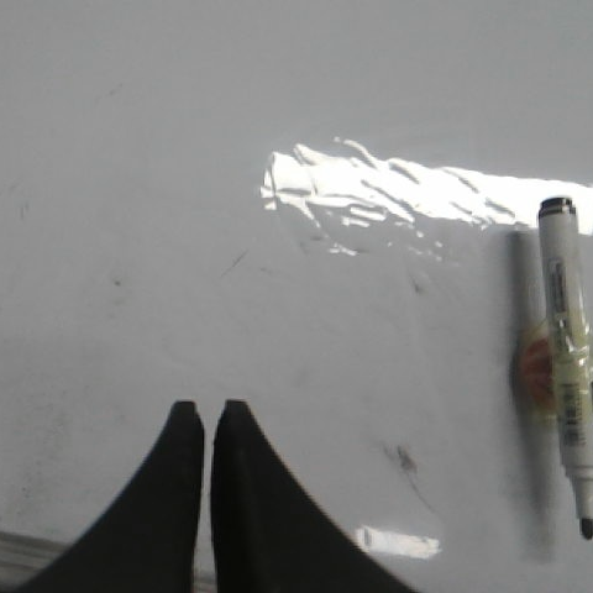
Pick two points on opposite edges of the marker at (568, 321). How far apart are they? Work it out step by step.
True size ≈ 14.1 cm
Edges: (557, 197), (588, 538)
Size in the image = √((588 - 557)² + (538 - 197)²) = 342 px
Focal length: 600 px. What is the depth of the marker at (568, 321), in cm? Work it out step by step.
Distance = focal length · true size / size in the image = 600 · 14.1 / 342 = 24.7 cm
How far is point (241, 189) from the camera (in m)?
0.29
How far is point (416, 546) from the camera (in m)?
0.25
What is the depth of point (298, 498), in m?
0.08
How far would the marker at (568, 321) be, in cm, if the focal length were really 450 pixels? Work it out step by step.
Distance = focal length · true size / size in the image = 450 · 14.1 / 342 = 18.6 cm
